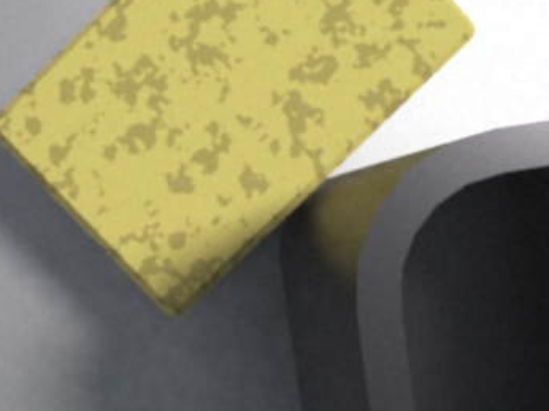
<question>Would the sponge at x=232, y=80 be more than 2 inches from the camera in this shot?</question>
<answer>Yes.</answer>
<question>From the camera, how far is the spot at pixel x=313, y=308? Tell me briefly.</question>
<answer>4.4 inches or so.</answer>
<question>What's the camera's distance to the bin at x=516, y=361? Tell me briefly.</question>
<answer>Somewhere near 6.2 inches.</answer>
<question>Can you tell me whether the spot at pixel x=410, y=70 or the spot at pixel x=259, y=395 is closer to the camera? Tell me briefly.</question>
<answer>The spot at pixel x=410, y=70 is closer to the camera.</answer>
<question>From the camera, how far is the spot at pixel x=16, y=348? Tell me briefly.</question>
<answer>Roughly 5.8 inches from the viewpoint.</answer>
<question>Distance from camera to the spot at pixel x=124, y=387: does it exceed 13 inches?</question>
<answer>No.</answer>
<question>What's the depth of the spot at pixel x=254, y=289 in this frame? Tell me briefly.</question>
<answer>6.1 inches.</answer>
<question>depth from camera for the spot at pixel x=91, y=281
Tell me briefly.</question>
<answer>Its depth is about 5.9 inches.</answer>
